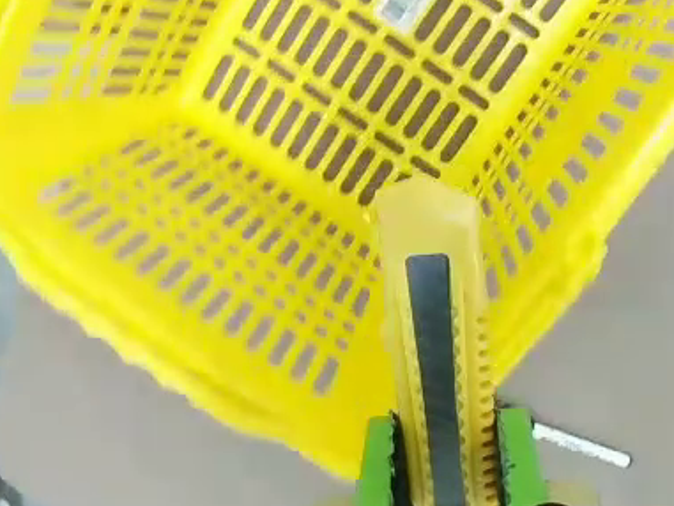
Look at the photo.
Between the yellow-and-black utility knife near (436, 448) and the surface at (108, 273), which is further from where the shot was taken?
the surface at (108, 273)
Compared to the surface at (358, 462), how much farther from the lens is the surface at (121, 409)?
around 26.2 centimetres
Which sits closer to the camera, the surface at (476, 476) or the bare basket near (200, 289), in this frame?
the surface at (476, 476)
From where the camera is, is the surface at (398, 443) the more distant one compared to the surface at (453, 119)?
no
